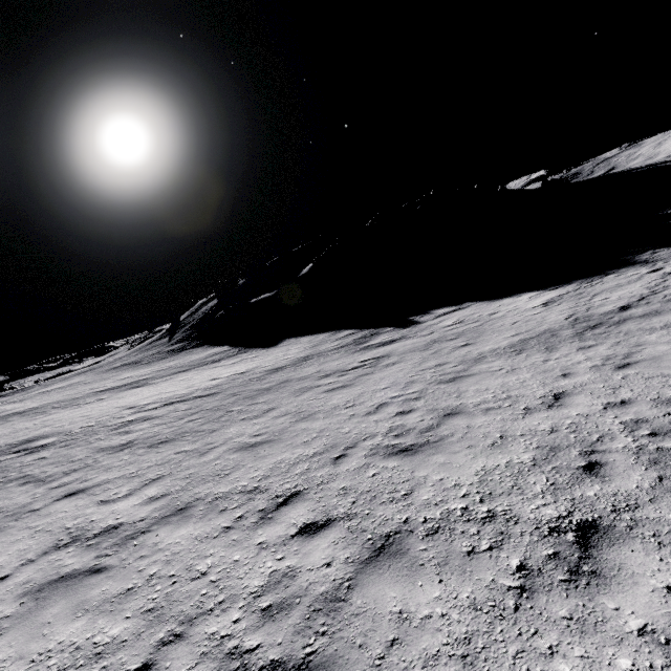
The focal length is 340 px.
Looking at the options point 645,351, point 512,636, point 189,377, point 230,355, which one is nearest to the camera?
point 512,636

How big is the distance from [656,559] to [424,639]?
7.66 ft

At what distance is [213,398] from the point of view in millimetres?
15430

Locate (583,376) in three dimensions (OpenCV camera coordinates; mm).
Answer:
(5765, 963, 7801)

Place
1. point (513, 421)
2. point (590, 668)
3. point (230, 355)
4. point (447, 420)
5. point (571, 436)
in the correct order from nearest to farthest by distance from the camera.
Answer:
1. point (590, 668)
2. point (571, 436)
3. point (513, 421)
4. point (447, 420)
5. point (230, 355)

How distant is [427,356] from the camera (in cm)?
1338

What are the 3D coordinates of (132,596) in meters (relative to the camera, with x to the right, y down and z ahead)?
(-2.63, 3.38, 4.35)

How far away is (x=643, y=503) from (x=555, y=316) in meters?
11.7

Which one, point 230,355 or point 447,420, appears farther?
point 230,355

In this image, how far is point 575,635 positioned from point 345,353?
15612 millimetres

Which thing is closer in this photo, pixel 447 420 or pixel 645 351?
pixel 447 420

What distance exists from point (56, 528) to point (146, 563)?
10.8 feet

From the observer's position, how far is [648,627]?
8.72 feet

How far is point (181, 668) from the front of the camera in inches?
127

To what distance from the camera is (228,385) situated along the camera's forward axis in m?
17.9

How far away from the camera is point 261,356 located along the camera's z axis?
1029 inches

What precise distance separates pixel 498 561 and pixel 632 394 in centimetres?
503

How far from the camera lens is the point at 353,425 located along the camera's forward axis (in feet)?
27.3

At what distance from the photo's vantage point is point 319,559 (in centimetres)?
419

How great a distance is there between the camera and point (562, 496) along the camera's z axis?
4242 millimetres

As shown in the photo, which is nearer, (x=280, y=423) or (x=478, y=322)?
(x=280, y=423)

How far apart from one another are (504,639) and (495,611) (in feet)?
0.79

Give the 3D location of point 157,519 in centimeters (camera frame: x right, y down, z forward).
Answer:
(-323, 334, 610)
